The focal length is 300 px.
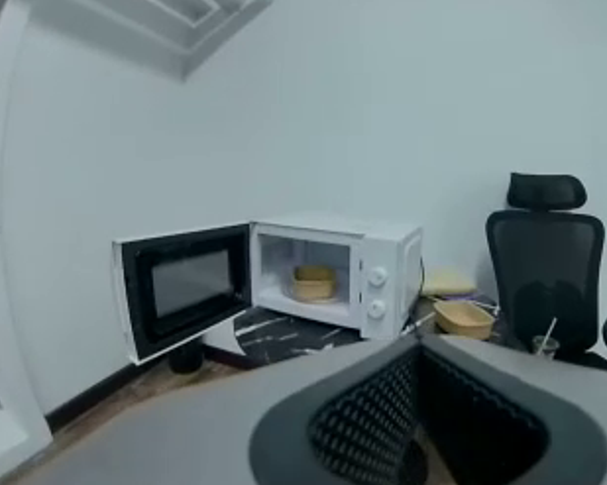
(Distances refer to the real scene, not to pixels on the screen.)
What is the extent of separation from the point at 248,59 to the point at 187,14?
0.547 m

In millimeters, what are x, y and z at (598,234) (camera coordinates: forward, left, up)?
(798, -1150, -14)

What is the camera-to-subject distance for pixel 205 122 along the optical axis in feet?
5.285

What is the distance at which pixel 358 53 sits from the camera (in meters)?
1.225

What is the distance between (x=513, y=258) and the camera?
0.918m

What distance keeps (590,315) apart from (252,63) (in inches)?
78.16

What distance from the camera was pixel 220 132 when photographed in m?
1.579

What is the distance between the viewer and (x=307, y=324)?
31.46 inches

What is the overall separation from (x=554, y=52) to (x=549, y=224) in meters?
0.857

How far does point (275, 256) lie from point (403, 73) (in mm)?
967

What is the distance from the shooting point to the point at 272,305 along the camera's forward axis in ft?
2.827

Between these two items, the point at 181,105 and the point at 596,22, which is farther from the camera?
the point at 181,105

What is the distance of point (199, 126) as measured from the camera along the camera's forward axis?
162.9cm

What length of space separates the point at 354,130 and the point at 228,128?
2.231 ft

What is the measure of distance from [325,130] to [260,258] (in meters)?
0.763

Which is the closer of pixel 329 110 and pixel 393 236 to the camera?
pixel 393 236

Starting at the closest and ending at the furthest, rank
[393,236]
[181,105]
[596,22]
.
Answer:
[393,236] < [596,22] < [181,105]

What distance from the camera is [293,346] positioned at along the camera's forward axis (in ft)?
2.322

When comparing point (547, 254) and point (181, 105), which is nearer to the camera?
point (547, 254)

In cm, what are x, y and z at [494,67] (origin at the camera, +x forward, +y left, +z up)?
(98.2, -79.8, 79.0)

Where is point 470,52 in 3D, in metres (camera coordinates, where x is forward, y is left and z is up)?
(1.013, -0.694, 0.870)

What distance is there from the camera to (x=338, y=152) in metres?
1.339

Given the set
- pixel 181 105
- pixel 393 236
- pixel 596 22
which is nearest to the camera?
pixel 393 236
